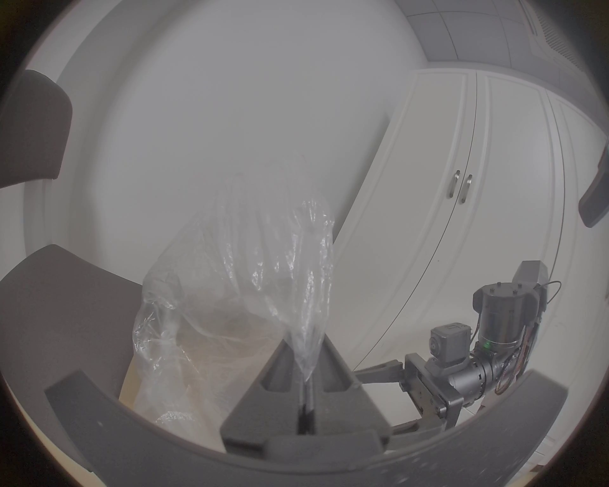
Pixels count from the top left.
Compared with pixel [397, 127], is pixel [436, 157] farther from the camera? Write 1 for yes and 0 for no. 0
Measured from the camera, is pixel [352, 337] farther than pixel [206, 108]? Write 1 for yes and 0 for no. 1
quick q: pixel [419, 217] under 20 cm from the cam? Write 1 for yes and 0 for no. 0
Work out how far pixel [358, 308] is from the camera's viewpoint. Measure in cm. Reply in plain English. Pixel [358, 308] is at a depth of 60.5 cm.
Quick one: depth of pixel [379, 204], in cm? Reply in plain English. Pixel [379, 204] sits 63.2 cm from the camera.
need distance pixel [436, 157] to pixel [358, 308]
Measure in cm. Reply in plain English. The direct distance between pixel [436, 157] and pixel [358, 308] works out to 66.4 cm.
